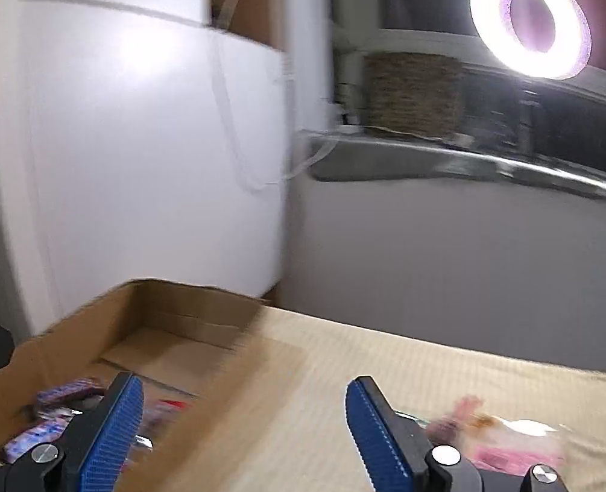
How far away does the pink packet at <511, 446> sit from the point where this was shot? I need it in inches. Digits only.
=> 7.8
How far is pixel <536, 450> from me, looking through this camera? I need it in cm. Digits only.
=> 18.7
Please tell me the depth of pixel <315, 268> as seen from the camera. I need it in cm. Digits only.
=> 88.6
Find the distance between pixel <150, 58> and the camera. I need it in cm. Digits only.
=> 39.2
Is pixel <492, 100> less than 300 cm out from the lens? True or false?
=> true
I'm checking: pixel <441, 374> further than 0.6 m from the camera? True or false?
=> false
